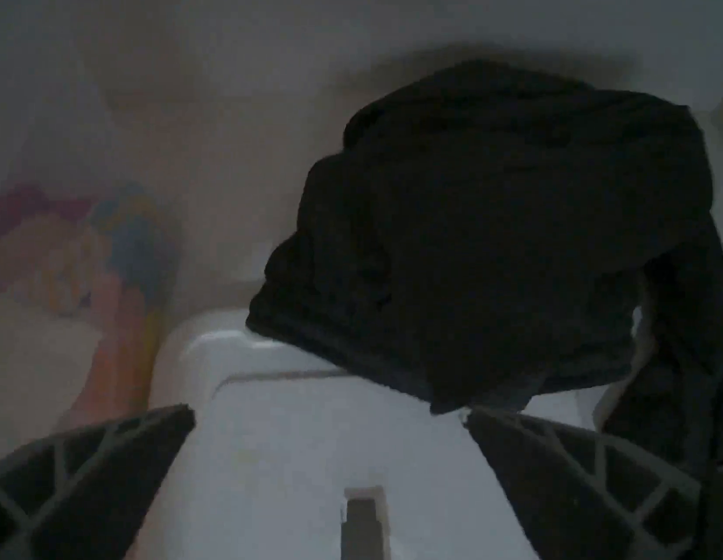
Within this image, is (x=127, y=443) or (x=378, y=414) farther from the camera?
(x=378, y=414)

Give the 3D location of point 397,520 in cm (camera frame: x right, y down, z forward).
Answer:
(2.4, 15.1, 25.6)

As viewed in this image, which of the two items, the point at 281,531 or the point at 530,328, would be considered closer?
the point at 530,328

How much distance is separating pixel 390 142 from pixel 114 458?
0.905 feet

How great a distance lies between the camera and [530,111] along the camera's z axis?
0.948 feet

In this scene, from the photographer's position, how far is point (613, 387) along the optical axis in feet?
0.946

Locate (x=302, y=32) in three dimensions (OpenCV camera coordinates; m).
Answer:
(-0.051, -0.221, 0.365)

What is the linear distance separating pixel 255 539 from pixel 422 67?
1.361ft

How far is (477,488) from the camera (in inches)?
10.35

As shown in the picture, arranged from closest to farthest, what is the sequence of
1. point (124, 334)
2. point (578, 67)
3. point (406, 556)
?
point (406, 556) < point (124, 334) < point (578, 67)

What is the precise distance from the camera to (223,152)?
41.6 centimetres

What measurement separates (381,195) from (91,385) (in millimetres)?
216

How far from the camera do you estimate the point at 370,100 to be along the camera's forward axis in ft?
1.421

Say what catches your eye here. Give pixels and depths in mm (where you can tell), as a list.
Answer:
- white lid (280, 501): 263 mm
- black clothing (497, 241)

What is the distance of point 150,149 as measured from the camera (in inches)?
16.67

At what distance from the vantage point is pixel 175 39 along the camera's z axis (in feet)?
1.205

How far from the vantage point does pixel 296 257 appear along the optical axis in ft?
1.019

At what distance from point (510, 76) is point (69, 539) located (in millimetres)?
342
